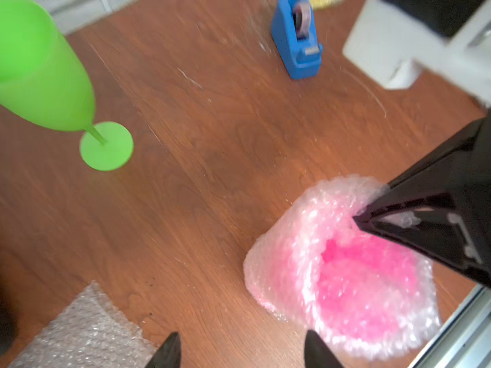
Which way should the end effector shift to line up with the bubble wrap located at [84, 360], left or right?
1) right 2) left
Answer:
2) left
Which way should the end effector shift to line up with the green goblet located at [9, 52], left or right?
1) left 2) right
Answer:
1) left
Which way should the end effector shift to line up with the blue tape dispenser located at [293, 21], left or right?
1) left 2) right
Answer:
2) right
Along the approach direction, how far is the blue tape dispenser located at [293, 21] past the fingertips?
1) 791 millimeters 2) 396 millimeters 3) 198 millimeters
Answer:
2) 396 millimeters
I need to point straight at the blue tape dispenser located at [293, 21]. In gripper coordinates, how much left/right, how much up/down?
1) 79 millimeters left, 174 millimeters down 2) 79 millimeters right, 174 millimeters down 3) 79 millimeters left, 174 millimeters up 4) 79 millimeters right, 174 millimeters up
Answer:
4) 79 millimeters right, 174 millimeters up
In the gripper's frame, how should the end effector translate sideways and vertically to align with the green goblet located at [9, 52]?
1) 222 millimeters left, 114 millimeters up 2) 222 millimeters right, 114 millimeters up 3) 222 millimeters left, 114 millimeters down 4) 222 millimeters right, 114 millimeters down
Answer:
1) 222 millimeters left, 114 millimeters up
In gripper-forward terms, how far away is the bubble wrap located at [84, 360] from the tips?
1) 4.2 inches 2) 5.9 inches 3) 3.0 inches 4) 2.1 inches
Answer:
1) 4.2 inches
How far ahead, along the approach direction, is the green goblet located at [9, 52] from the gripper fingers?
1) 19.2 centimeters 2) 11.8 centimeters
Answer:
1) 19.2 centimeters
